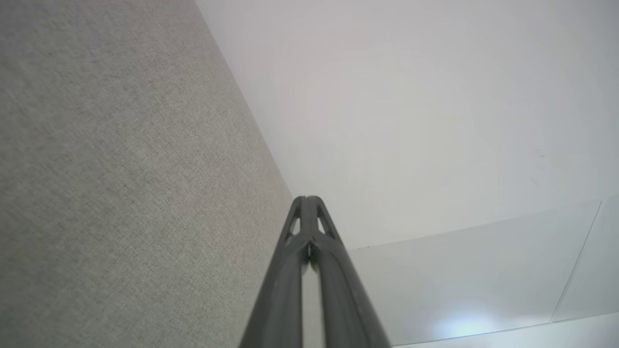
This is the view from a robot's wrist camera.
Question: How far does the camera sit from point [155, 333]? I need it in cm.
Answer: 15.6 centimetres.

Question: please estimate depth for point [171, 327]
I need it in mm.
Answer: 167 millimetres.

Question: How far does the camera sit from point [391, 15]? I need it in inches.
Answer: 17.2 inches.

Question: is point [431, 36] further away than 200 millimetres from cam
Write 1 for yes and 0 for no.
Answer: 1

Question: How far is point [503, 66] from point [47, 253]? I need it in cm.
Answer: 66.0 centimetres.

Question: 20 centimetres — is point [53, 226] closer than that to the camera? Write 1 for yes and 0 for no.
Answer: 1

